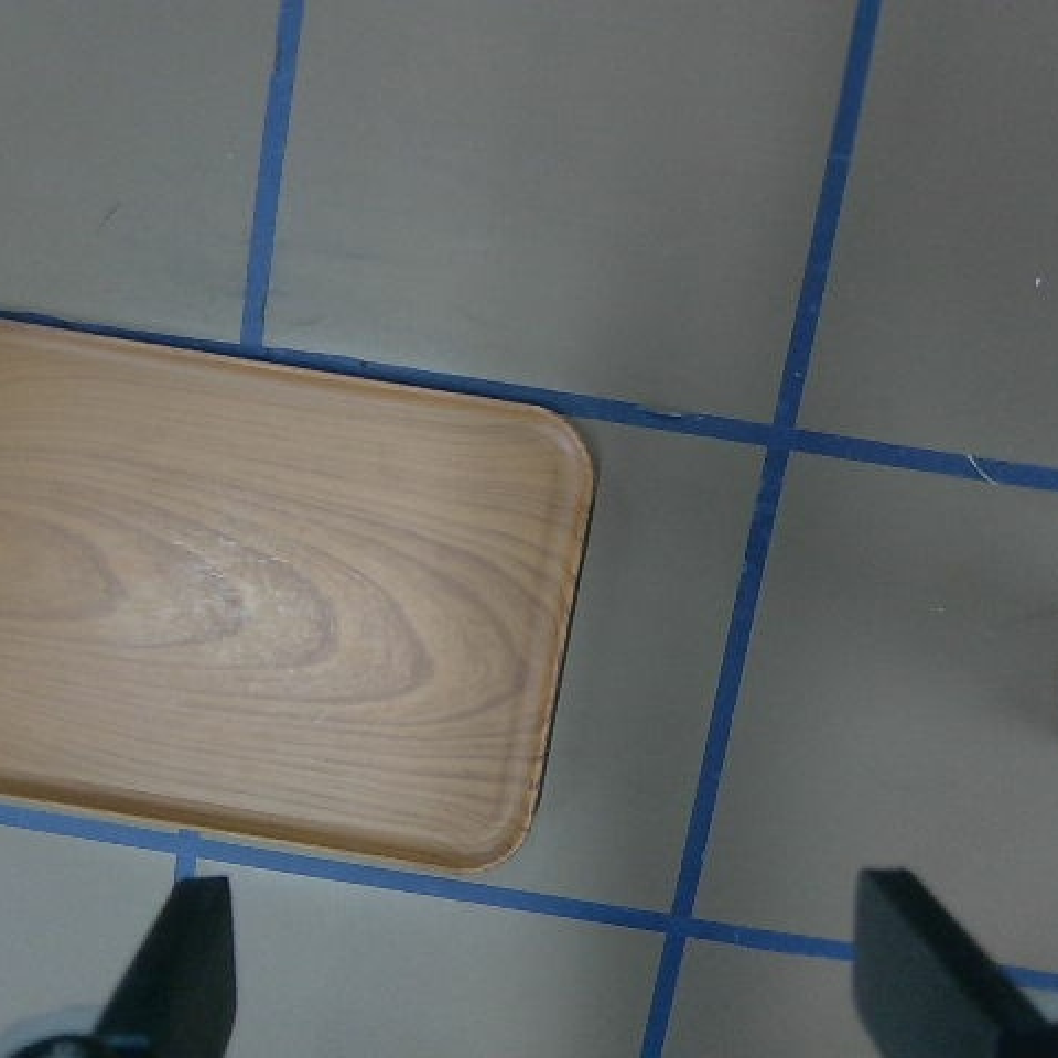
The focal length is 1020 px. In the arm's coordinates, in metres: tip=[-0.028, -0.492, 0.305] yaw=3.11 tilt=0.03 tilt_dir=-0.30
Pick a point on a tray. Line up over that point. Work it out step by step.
Tray: at (214, 594)
Going straight down, the gripper lands at: (509, 585)
Gap right in the picture ≈ -0.138 m
Gap up in the picture ≈ -0.001 m
Picture right, in the arm's axes = (cos(yaw), sin(yaw)) = (cos(3.11), sin(3.11)) = (-1.000, 0.032)
Picture up, in the arm's axes = (-sin(yaw), cos(yaw)) = (-0.032, -1.000)
Move = gap right · picture right + gap up · picture up = -0.138 · (-1.000, 0.032) + (-0.001) · (-0.032, -1.000) = (0.138, -0.003) m
Target = tip + move = (-0.028, -0.492) + (0.138, -0.003) = (0.110, -0.495) m
Distance to move = √(0.138² + (-0.003)²) = 0.138 m
Lined up before the move (within 0.02 m)? 0.138 ≥ 0.02, so no
